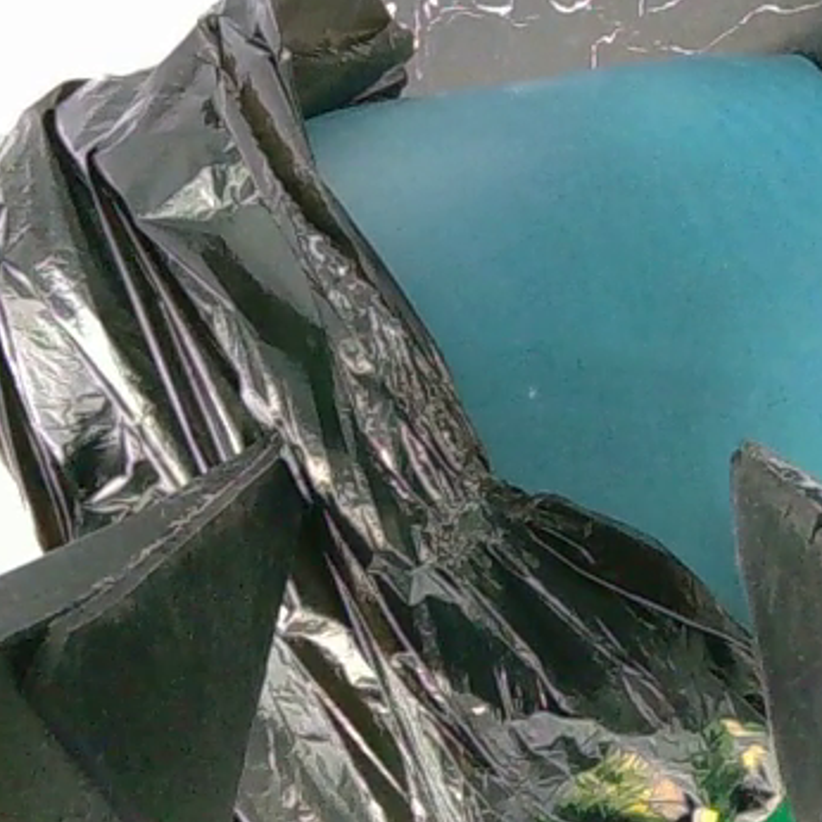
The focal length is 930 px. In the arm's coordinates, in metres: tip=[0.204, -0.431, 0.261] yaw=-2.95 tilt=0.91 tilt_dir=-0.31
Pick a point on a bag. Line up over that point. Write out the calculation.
Bag: pixel (188, 295)
Spot straight below the gripper: (512, 447)
Gap right in the picture ≈ -0.038 m
Gap up in the picture ≈ 0.024 m
Picture right, in the arm's axes = (cos(yaw), sin(yaw)) = (cos(-2.95), sin(-2.95)) = (-0.982, -0.190)
Picture up, in the arm's axes = (-sin(yaw), cos(yaw)) = (0.190, -0.982)
Move = gap right · picture right + gap up · picture up = -0.038 · (-0.982, -0.190) + 0.024 · (0.190, -0.982) = (0.042, -0.016) m
Target = tip + move = (0.204, -0.431) + (0.042, -0.016) = (0.246, -0.447) m
Distance to move = √(0.042² + (-0.016)²) = 0.045 m
Lined up before moving (within 0.02 m)? 0.045 ≥ 0.02, so no
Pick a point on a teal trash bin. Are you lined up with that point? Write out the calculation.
Teal trash bin: pixel (687, 295)
Spot straight below the gripper: (512, 447)
Gap right in the picture ≈ -0.022 m (measured in the arm's xy plane; from this camera angle, the point appears right of the landing spot)
Gap up in the picture ≈ -0.002 m
Picture right, in the arm's axes = (cos(yaw), sin(yaw)) = (cos(-2.95), sin(-2.95)) = (-0.982, -0.190)
Picture up, in the arm's axes = (-sin(yaw), cos(yaw)) = (0.190, -0.982)
Move = gap right · picture right + gap up · picture up = -0.022 · (-0.982, -0.190) + (-0.002) · (0.190, -0.982) = (0.021, 0.006) m
Target = tip + move = (0.204, -0.431) + (0.021, 0.006) = (0.225, -0.425) m
Distance to move = √(0.021² + 0.006²) = 0.022 m
Lined up (within 0.02 m)? 0.022 ≥ 0.02, so no
